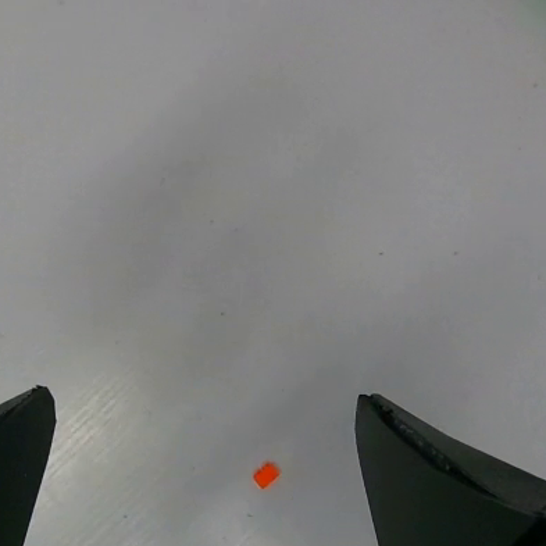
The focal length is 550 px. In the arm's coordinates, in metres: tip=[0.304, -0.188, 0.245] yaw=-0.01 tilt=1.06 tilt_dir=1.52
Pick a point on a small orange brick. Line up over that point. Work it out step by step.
Small orange brick: pixel (268, 473)
Going straight down, the gripper lands at: (199, 421)
Error right in the picture: about 0.049 m
Error up in the picture: about -0.036 m
Picture right, in the arm's axes = (cos(yaw), sin(yaw)) = (cos(-0.01), sin(-0.01)) = (1.000, -0.010)
Picture up, in the arm's axes = (-sin(yaw), cos(yaw)) = (0.010, 1.000)
Move = error right * picture right + error up * picture up = 0.049 * (1.000, -0.010) + (-0.036) * (0.010, 1.000) = (0.049, -0.036) m
Target = tip + move = (0.304, -0.188) + (0.049, -0.036) = (0.353, -0.224) m
Length of the move = sqrt(0.049^2 + (-0.036)^2) = 0.061 m
Lined up already (within 0.02 m)? 0.061 >= 0.02, so no
